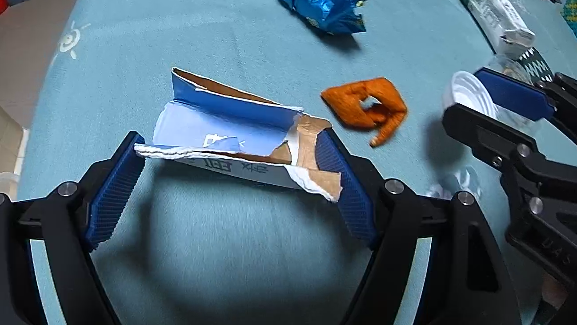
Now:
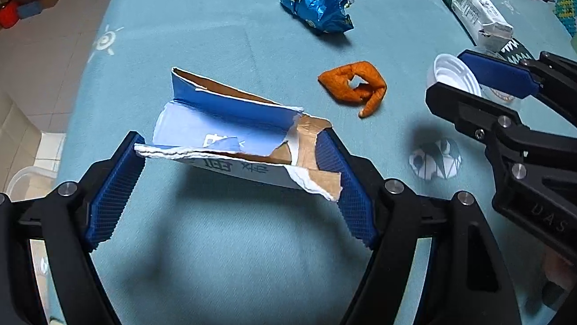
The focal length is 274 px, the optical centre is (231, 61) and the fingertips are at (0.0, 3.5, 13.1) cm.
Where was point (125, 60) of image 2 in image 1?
[92, 62]
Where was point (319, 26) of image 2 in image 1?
[323, 26]
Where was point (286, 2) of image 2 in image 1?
out of view
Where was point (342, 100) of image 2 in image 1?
[352, 126]
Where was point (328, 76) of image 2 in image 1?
[335, 95]
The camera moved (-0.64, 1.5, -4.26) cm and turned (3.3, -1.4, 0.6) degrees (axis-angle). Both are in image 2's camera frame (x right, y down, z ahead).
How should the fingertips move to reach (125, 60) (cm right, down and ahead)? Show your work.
Same point in image 1: (92, 62)
Lens distortion: too large to triangulate
Depth by eye ≈ 22.5 cm
Right of the camera ≈ -9.2 cm
Down from the camera ≈ -0.1 cm
Offset = (right, down, depth) - fingertips = (-9.2, -0.1, 22.5) - (0.0, 3.5, 13.1) = (-9.2, -3.6, 9.4) cm
Between the fingers? no
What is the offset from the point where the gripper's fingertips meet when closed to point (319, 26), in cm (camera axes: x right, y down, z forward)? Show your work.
Same point in image 1: (323, 26)
Lens distortion: small
Corrected for the turn = (323, 26) rotated by (-3.3, 1.4, -0.6) degrees = (330, 41)
Disparity in y = 41 - 26 = 15 px
Pixels from centre = 41 - 61 = -20 px
Depth = (focal length × move down - pixels from centre × move ahead) / disparity = (274 × 1.5 - (-20) × (-4.26)) / 15 = (411 - 85.2) / 15 = 325.8 / 15 = 21.7 cm
Right of the camera ≈ 7.3 cm
Down from the camera ≈ -2.9 cm
Offset = (right, down, depth) - fingertips = (7.3, -2.9, 21.7) - (0.0, 3.5, 13.1) = (7.3, -6.4, 8.6) cm
Between the fingers? no
